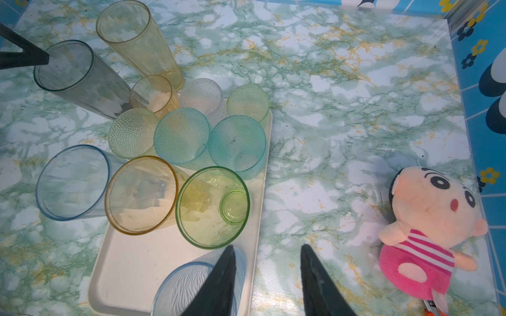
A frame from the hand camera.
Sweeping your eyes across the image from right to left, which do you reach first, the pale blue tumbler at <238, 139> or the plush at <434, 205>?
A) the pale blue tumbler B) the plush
B
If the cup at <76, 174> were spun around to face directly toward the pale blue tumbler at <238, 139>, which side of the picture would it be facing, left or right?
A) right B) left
A
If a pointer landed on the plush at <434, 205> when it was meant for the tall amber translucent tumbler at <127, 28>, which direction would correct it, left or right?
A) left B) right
A
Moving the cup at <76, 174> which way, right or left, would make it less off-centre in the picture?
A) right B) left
A
